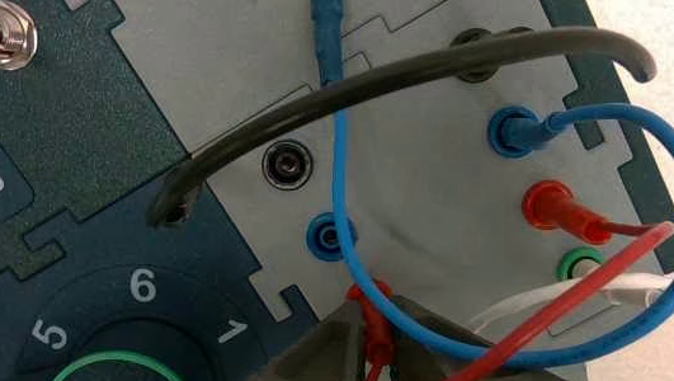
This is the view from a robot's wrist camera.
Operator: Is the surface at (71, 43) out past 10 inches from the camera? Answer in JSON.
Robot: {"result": false}
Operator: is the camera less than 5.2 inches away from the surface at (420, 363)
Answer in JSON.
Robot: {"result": true}
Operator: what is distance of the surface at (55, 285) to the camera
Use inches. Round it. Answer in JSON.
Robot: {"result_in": 6}
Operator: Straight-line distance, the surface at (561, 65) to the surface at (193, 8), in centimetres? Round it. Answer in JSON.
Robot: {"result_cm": 10}
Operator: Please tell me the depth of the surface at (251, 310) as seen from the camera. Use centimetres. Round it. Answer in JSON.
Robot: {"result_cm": 15}
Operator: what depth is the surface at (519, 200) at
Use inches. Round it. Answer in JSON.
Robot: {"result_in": 6}
